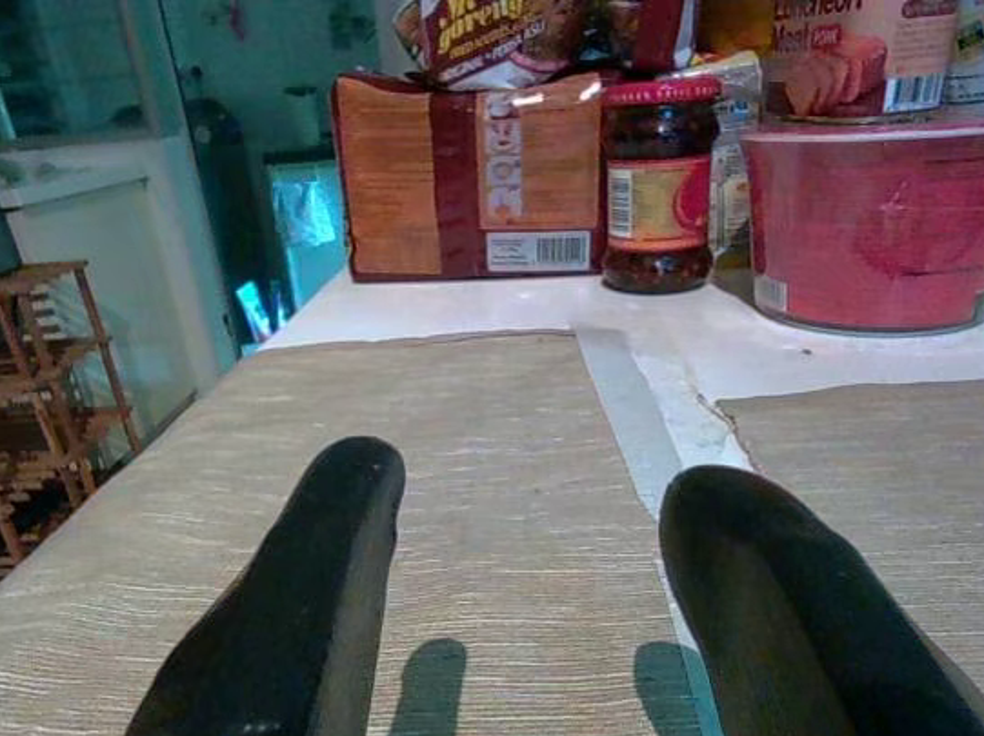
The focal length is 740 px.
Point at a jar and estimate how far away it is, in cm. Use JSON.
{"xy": [661, 122], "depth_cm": 37.5}
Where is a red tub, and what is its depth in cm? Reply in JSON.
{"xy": [886, 226], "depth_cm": 29.6}
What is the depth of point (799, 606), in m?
0.069
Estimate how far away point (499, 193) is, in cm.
44.2
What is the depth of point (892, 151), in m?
0.281
